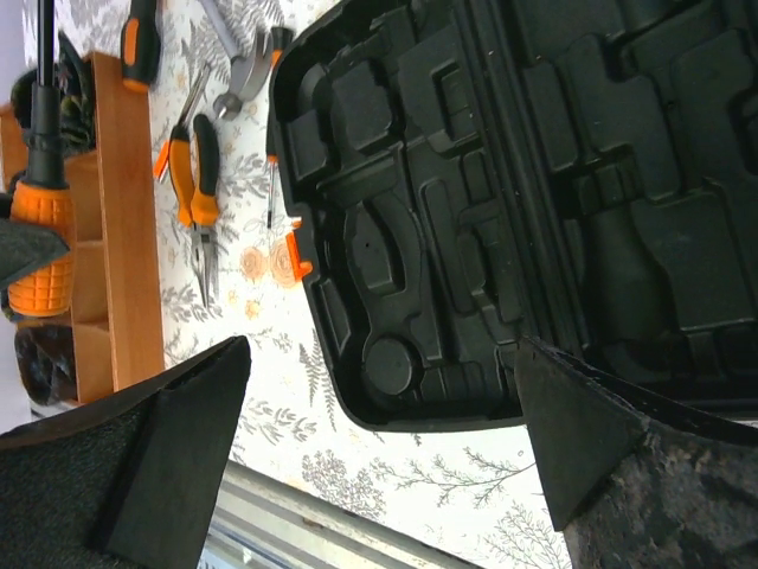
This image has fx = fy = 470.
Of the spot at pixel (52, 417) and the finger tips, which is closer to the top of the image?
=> The finger tips
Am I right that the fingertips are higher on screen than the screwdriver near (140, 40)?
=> No
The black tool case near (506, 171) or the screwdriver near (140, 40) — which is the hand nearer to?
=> The black tool case
